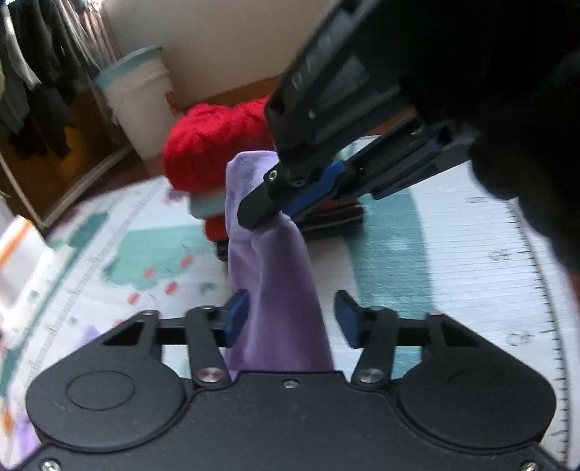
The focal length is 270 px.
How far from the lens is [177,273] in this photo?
37.2 centimetres

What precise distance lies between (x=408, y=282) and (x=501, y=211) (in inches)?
6.84

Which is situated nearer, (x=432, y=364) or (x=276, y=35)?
(x=432, y=364)

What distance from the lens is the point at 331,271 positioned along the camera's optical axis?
294 millimetres

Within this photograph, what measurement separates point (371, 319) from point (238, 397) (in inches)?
2.37

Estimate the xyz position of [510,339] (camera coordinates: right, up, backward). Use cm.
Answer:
(19.4, -9.1, -16.7)

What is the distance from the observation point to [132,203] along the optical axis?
0.657m

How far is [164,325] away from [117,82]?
3.719 ft

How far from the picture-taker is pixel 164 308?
1.073 ft

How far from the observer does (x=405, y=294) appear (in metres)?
0.243

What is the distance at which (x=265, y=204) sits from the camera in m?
0.143

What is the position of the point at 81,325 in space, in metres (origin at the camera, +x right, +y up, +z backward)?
(-0.374, -0.157, -0.351)

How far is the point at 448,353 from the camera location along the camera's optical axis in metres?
0.062

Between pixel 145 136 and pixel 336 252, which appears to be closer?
pixel 336 252

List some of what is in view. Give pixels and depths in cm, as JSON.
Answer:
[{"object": "white bucket", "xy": [141, 105], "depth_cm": 87.7}, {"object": "lilac garment", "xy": [279, 275], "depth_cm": 15.0}]

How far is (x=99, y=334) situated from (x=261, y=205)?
37.7 cm

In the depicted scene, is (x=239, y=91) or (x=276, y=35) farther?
(x=239, y=91)

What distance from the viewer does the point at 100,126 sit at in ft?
3.739
